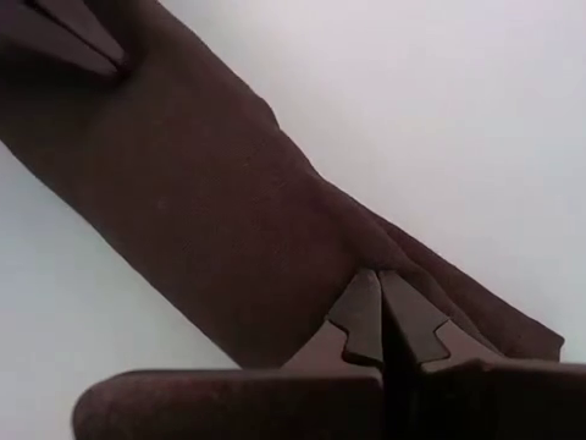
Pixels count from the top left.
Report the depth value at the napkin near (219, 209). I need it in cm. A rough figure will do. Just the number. 12
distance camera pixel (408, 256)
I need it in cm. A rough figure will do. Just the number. 12
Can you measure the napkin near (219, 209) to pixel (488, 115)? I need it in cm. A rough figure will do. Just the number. 9
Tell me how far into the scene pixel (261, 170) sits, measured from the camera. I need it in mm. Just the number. 124
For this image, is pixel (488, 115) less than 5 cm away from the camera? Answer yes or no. No.
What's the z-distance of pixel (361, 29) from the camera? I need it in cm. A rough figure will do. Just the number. 13
